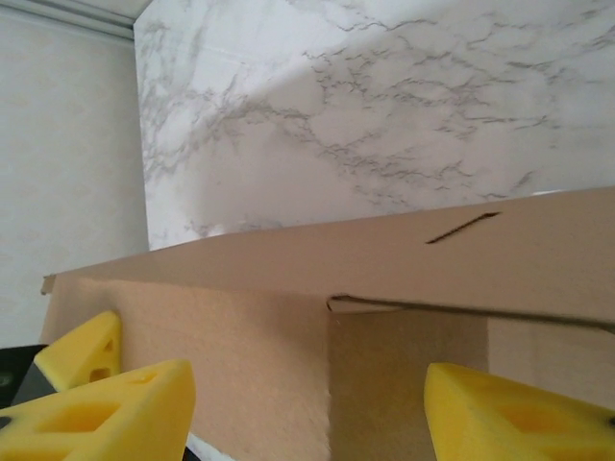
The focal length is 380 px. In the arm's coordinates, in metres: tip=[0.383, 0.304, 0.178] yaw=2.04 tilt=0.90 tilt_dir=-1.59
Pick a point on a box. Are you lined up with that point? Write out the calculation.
Box: pixel (310, 328)
Going straight down, the gripper lands at: (309, 379)
Gap right in the image ≈ 0.001 m
Gap up in the image ≈ 0.014 m
Image right, in the arm's axes = (cos(yaw), sin(yaw)) = (cos(2.04), sin(2.04)) = (-0.452, 0.892)
Image up, in the arm's axes = (-sin(yaw), cos(yaw)) = (-0.892, -0.452)
Move = gap right × image right + gap up × image up = 0.001 × (-0.452, 0.892) + 0.014 × (-0.892, -0.452) = (-0.013, -0.005) m
Target = tip + move = (0.383, 0.304) + (-0.013, -0.005) = (0.370, 0.299) m
Length of the move = √((-0.013)² + (-0.005)²) = 0.014 m
Lined up (within 0.02 m)? 0.014 < 0.02, so yes
